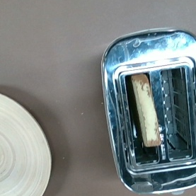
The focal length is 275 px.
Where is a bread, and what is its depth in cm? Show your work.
Position in the image: (146, 108)
Opposite edges: (138, 74), (153, 146)
Apparent span = sqrt((153 - 138)**2 + (146 - 74)**2) = 74 px
Real span ~ 10.3 cm
Depth = focal length * real span / apparent span = 275 * 10.3 / 74 = 38.3 cm
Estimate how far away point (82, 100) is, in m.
0.587
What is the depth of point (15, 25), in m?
0.551
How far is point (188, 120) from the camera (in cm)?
42.6
